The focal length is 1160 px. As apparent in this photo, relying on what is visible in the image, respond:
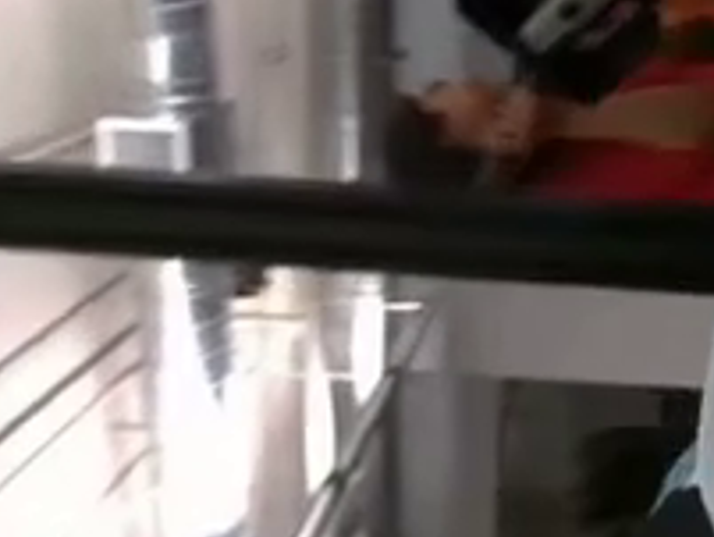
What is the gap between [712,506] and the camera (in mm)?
88

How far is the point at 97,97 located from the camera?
4.238m

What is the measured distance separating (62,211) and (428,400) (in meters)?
5.104

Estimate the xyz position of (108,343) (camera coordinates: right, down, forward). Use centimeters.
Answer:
(-80.9, 26.1, 417.9)

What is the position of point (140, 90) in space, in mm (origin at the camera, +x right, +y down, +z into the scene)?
(-695, -593, 4183)

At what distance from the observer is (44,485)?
380.6cm

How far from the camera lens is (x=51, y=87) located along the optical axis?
4007 mm

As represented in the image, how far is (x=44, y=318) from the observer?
397.4 cm

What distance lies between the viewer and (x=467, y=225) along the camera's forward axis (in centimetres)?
54.8

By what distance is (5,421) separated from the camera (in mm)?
3709

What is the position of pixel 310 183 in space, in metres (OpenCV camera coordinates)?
(-0.018, -0.040, 0.572)

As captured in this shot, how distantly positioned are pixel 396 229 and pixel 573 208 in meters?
0.084

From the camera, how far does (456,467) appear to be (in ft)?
18.375

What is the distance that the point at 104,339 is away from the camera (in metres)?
4.165

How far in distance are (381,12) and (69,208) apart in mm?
4580
